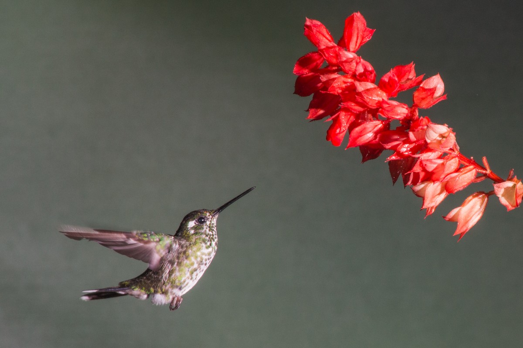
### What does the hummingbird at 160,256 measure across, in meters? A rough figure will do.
0.04 m.

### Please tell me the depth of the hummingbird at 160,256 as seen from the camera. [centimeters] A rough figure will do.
43 cm.

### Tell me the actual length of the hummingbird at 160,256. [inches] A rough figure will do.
4 in.

